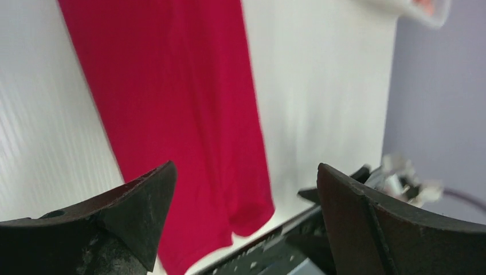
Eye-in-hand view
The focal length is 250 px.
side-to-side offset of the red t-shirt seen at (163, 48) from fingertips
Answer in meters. 0.096 m left
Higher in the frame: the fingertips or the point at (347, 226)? the fingertips
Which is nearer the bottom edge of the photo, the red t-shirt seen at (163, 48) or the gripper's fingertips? the gripper's fingertips
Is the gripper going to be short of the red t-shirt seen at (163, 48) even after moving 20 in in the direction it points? no
